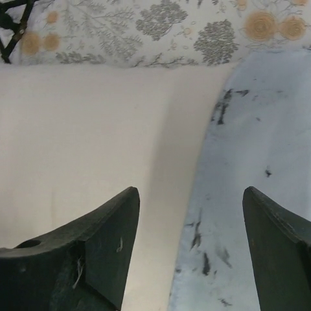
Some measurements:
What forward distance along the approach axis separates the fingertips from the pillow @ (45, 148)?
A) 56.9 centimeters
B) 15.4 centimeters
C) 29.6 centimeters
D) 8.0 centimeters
D
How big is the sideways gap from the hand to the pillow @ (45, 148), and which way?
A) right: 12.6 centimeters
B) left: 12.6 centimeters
B
